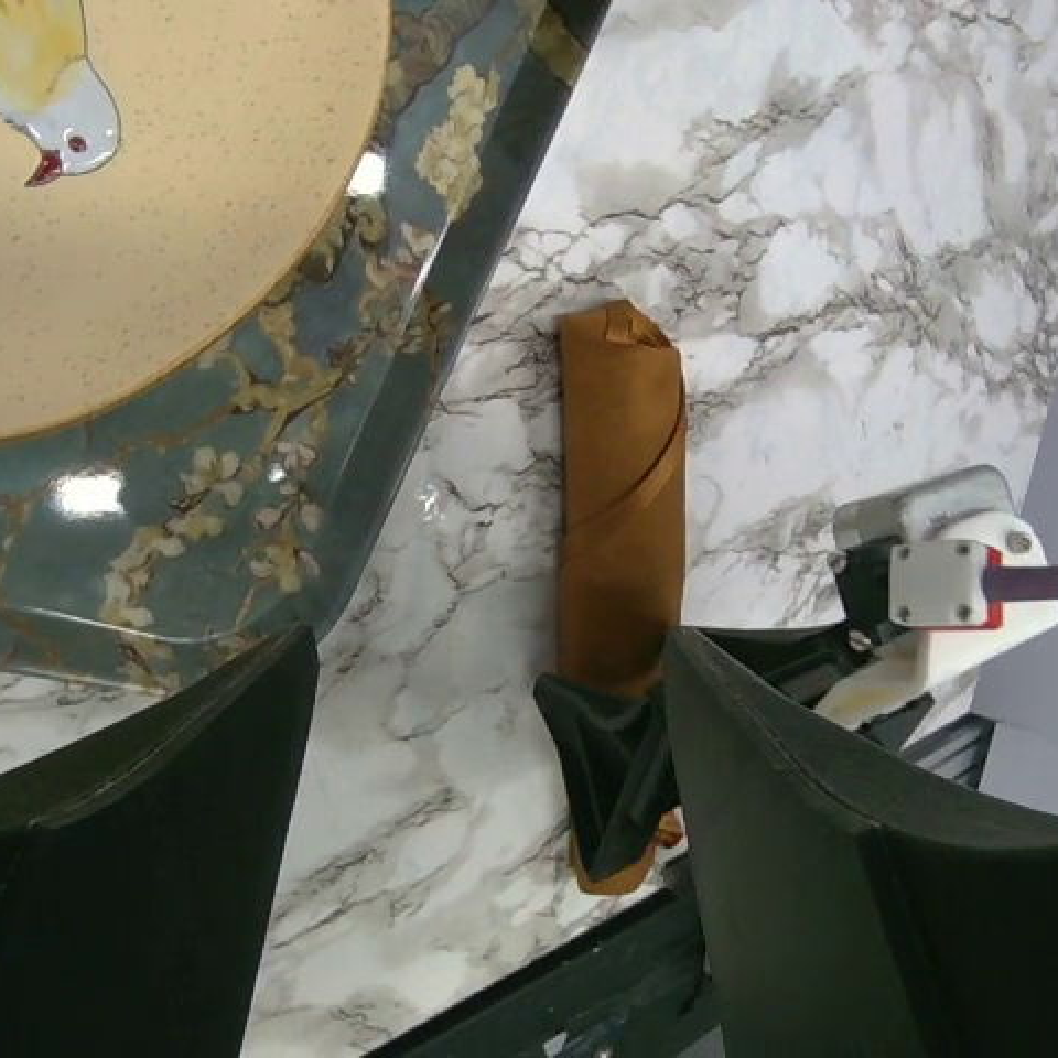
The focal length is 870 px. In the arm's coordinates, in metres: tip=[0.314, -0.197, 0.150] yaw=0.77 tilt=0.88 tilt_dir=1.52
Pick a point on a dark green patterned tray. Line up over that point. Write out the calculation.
Dark green patterned tray: pixel (128, 545)
Going straight down, the gripper lands at: (195, 497)
Gap right in the picture ≈ -0.019 m
Gap up in the picture ≈ -0.009 m
Picture right, in the arm's axes = (cos(yaw), sin(yaw)) = (cos(0.77), sin(0.77)) = (0.718, 0.696)
Picture up, in the arm's axes = (-sin(yaw), cos(yaw)) = (-0.696, 0.718)
Move = gap right * picture right + gap up * picture up = -0.019 * (0.718, 0.696) + (-0.009) * (-0.696, 0.718) = (-0.007, -0.020) m
Goal = tip + move = (0.314, -0.197) + (-0.007, -0.020) = (0.307, -0.217) m
Distance to move = sqrt((-0.007)^2 + (-0.020)^2) = 0.021 m
Lined up to begin with (within 0.02 m)? 0.021 >= 0.02, so no
